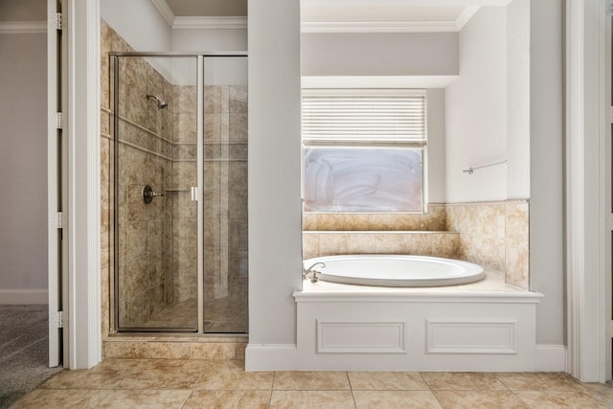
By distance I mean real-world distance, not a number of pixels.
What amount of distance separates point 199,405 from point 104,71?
1920mm

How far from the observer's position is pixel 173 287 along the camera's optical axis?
222 cm

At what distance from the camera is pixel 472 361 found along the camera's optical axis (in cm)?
194

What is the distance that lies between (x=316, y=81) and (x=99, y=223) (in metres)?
2.14

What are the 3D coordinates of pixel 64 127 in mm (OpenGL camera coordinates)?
(-1339, 424, -1961)

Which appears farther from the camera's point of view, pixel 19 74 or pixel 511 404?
pixel 19 74

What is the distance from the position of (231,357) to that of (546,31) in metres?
2.59

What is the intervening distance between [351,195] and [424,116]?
3.40 feet

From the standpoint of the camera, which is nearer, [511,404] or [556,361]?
[511,404]

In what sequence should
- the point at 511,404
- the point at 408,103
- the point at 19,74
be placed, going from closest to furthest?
the point at 511,404 < the point at 19,74 < the point at 408,103

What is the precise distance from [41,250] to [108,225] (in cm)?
100

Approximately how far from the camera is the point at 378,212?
11.0ft

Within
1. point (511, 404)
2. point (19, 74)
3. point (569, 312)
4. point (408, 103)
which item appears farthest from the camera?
point (408, 103)

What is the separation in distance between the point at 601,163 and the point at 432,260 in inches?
51.8

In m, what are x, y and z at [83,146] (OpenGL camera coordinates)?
(-1.23, 0.32, -1.96)

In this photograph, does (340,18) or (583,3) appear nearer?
(583,3)

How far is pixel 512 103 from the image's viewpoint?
2107 mm

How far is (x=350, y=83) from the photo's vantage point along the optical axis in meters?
3.26

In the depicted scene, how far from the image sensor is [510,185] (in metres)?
2.17

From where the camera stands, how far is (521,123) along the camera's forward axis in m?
2.04

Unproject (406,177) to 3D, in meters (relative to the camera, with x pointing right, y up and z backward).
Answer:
(0.97, 0.26, -3.43)

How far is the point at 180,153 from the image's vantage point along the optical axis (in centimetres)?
221

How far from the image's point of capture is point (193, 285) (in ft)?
7.21
